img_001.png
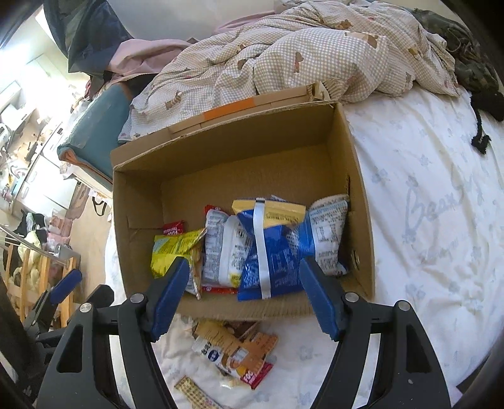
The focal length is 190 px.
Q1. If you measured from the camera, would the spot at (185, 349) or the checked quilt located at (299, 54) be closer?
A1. The spot at (185, 349), it seems.

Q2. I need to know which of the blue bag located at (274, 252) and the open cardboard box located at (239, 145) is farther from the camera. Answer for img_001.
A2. The open cardboard box is more distant.

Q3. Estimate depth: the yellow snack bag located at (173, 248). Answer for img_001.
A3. The camera is 23.0 cm from the yellow snack bag located at (173, 248).

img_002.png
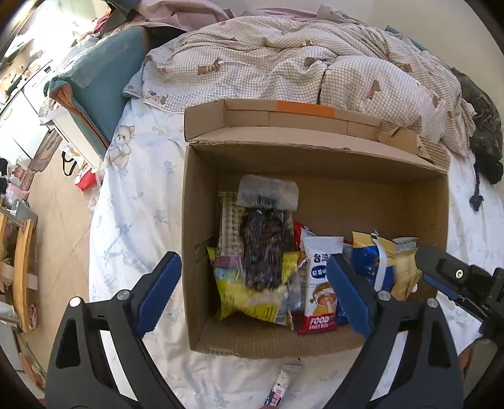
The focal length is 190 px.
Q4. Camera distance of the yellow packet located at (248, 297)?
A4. It's 16.3 cm away.

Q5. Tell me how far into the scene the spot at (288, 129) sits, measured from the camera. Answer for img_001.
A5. Looks like 19.0 cm.

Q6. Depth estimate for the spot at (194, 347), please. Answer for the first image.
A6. 21.0 cm or so.

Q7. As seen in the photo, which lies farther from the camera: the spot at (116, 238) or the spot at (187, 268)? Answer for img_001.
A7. That's the spot at (116, 238).

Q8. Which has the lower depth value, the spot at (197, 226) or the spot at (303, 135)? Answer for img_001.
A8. The spot at (303, 135), by the look of it.

